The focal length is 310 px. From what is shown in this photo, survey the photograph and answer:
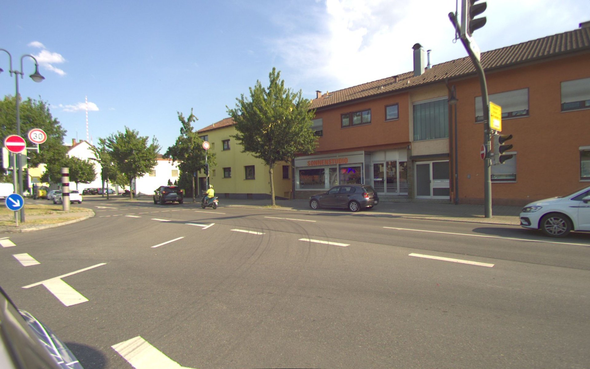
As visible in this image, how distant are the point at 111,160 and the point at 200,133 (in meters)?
13.0

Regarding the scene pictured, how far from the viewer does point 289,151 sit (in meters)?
19.5

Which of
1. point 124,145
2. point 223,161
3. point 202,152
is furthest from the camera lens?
point 124,145

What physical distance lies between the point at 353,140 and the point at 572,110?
11054mm

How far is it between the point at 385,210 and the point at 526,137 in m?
7.49

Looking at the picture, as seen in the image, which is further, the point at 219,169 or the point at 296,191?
the point at 219,169

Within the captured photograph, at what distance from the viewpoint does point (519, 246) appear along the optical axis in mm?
7314

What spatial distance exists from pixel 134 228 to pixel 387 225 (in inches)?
373

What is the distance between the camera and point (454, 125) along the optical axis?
17.1 metres

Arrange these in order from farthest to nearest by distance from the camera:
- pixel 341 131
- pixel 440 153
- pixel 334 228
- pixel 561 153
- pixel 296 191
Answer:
pixel 296 191, pixel 341 131, pixel 440 153, pixel 561 153, pixel 334 228

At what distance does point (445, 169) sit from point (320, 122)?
9205mm

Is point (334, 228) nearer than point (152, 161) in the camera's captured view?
Yes

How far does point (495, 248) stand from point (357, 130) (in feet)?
47.8

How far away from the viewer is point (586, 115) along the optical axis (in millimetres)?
13518

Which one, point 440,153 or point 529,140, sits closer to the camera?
point 529,140

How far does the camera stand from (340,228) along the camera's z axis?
35.9 feet

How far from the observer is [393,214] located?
15250mm

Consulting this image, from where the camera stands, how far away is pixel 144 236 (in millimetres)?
9680

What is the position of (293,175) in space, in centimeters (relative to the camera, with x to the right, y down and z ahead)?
(33, -77, 3052)

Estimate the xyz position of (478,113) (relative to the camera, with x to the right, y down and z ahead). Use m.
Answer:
(10.04, -3.60, 16.33)

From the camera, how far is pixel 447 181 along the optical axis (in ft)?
58.1

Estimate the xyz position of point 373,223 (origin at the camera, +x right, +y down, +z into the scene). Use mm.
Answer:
(3277, 1537, 12108)

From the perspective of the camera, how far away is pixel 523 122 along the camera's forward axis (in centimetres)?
1502
